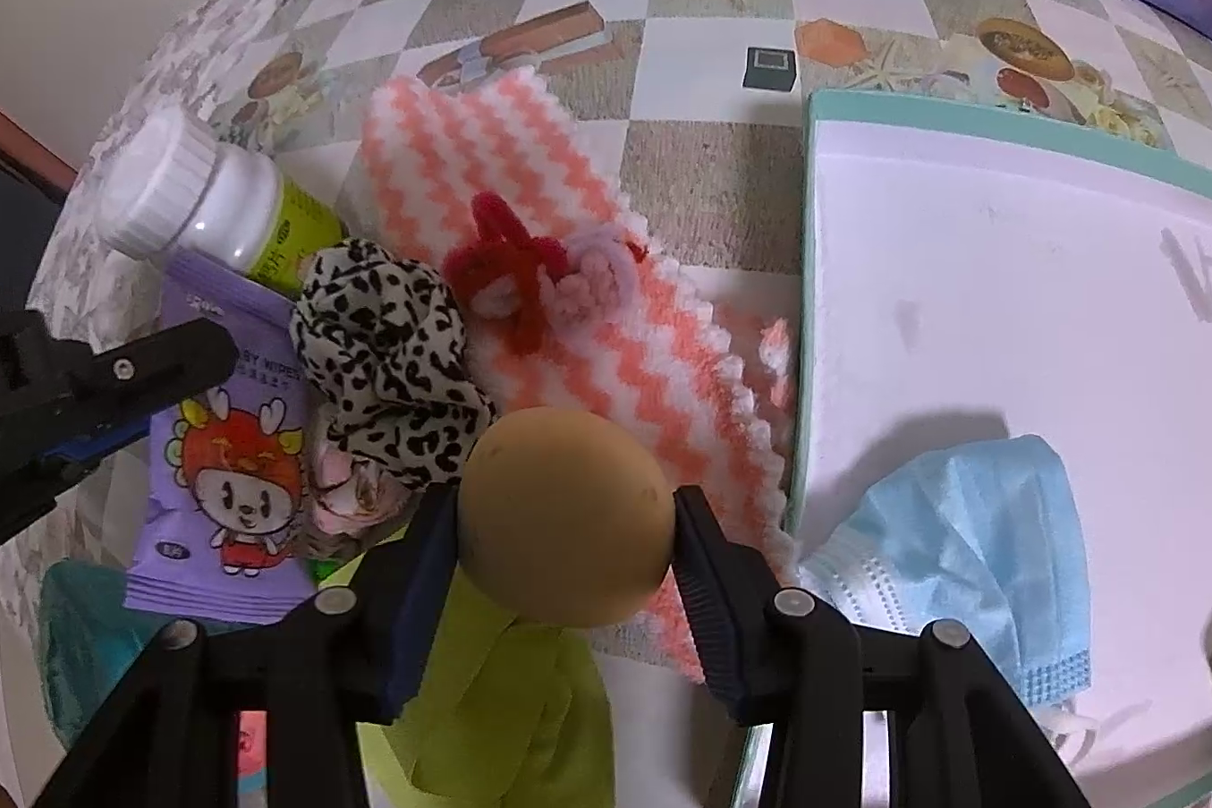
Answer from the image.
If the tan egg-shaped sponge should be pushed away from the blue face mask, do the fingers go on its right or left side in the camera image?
right
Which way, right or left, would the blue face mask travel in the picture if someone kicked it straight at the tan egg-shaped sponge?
left
